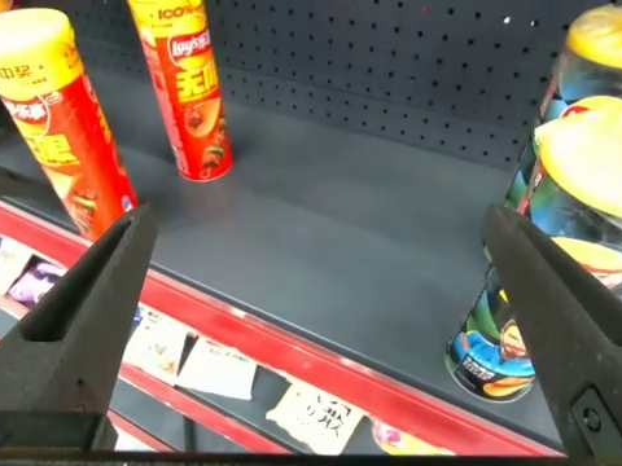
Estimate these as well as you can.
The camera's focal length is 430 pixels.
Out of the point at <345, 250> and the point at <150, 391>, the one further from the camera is the point at <150, 391>.
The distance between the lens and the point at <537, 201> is 0.199 metres.
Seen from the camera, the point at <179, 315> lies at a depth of 0.403 metres.
